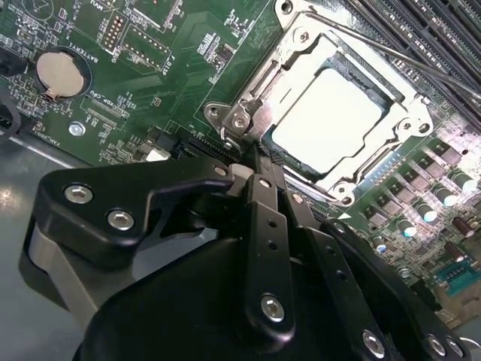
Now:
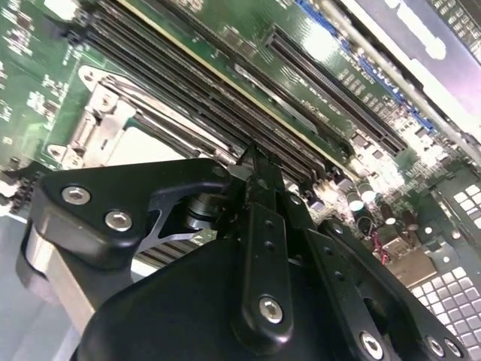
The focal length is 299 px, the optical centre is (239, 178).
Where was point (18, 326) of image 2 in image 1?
hidden
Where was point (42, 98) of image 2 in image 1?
[217, 41]
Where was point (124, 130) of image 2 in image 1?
[316, 75]
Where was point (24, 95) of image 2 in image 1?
[197, 38]
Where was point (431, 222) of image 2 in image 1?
out of view
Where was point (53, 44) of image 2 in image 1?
out of view
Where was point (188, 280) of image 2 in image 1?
on the gripper
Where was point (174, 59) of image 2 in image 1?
out of view
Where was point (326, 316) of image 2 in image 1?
on the gripper
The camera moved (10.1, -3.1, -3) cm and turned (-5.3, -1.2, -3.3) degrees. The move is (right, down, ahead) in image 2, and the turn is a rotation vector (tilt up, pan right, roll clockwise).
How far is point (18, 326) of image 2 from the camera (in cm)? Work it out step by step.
In image 1: hidden, so can't triangulate
Depth by eye ≈ 16.6 cm
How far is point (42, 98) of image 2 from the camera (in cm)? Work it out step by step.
In image 1: (217, 41)
Lens distortion: small
Corrected for the turn = (217, 41) rotated by (5.3, 1.2, 3.3) degrees = (231, 5)
Parallax in x = 231 - 42 = 189 px
Pixels from centre = 231 - 239 = -8 px
Depth = (focal length × move right - pixels from centre × move ahead) / parallax = (299 × 10.1 - (-8) × (-3)) / 189 = (3019.9 - 24) / 189 = 2995.9 / 189 = 15.9 cm
